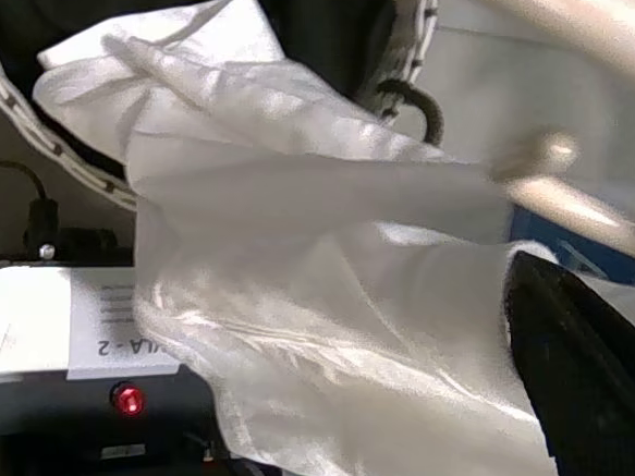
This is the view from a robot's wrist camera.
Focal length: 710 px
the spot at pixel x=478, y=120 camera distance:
1118 millimeters
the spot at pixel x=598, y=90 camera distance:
1225 millimeters
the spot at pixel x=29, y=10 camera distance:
465 millimeters
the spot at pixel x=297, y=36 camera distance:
559 millimeters
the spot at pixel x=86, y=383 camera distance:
529 millimeters
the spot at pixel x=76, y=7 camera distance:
473 millimeters
